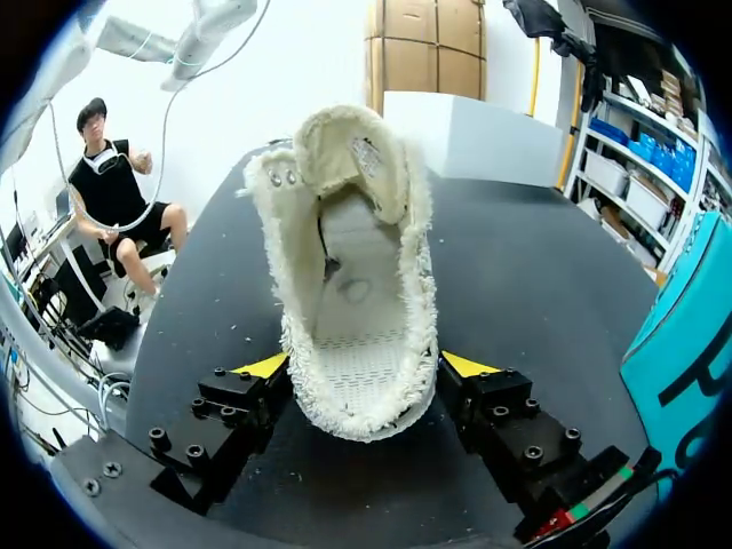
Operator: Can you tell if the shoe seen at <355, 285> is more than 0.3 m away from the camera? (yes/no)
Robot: no
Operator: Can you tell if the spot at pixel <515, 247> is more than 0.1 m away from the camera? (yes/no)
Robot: yes
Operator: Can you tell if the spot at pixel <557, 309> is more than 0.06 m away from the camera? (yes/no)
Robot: yes
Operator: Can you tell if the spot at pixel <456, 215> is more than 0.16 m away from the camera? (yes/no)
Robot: yes
